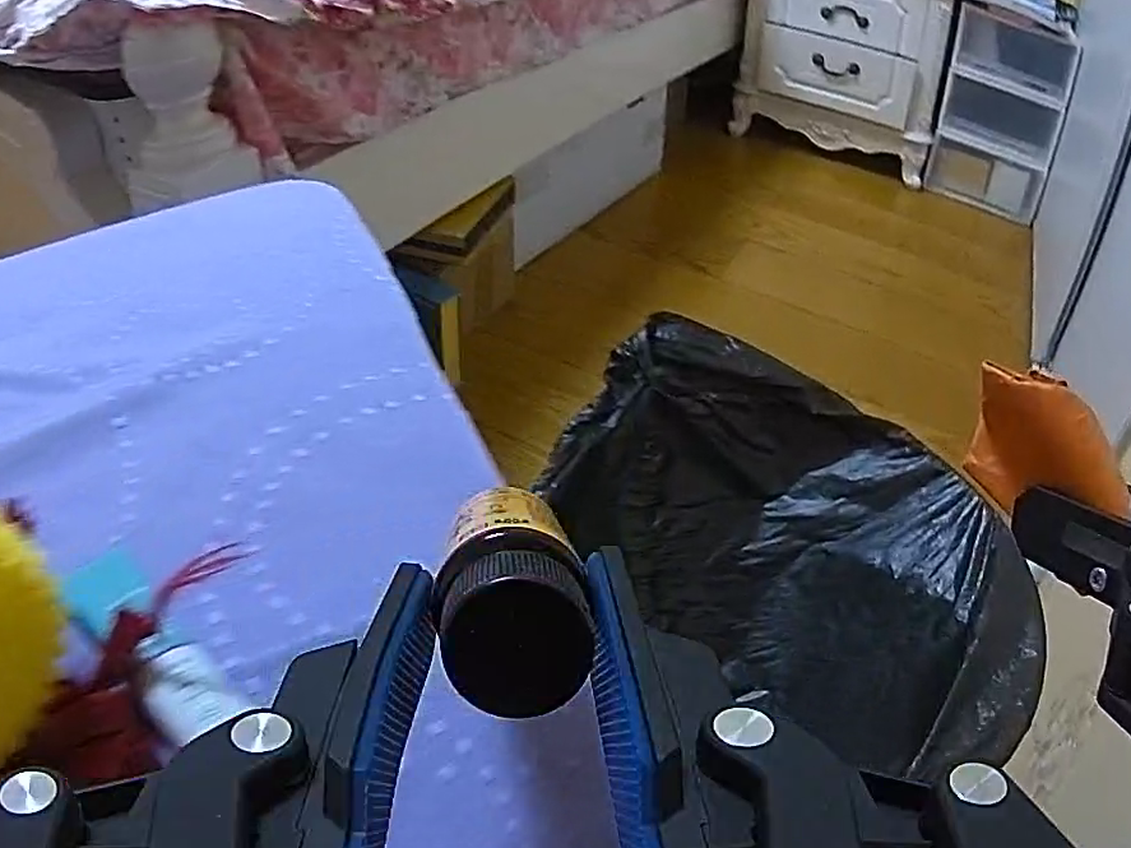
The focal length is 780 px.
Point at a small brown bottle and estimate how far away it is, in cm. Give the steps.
Position in the image: (513, 615)
Edge pixels: (436, 620), (585, 586)
Size in pixels = √((585 - 436)² + (620 - 586)²) = 153 px
Actual size ≈ 2.0 cm
Distance = focal length · actual size / size in pixels = 780 · 2.0 / 153 = 10.2 cm
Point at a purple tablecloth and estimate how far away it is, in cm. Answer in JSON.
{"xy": [88, 402], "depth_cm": 24.0}
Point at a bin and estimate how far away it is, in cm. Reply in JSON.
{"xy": [803, 526], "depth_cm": 41.6}
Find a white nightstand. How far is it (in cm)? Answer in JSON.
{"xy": [851, 41], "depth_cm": 160.5}
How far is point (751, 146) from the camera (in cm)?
186.3
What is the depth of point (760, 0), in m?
1.68
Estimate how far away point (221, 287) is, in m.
0.29
